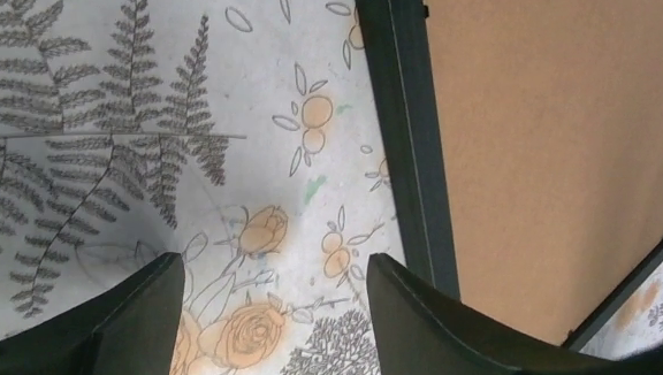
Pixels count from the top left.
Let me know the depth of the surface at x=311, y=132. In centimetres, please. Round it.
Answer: 17 centimetres.
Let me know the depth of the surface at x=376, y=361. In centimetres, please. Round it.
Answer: 23 centimetres.
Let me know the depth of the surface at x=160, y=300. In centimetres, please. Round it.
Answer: 12 centimetres.
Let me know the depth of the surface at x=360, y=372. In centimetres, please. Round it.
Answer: 22 centimetres.
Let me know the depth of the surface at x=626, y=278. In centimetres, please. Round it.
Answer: 37 centimetres.
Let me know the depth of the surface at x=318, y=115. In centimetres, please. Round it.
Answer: 17 centimetres.
